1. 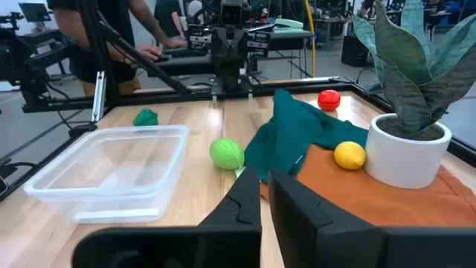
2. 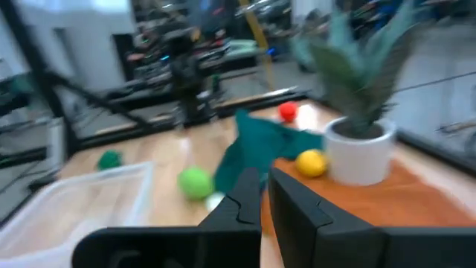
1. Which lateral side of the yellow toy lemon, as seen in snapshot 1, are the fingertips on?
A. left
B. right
A.
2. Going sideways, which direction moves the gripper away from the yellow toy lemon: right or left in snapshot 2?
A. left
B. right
A.
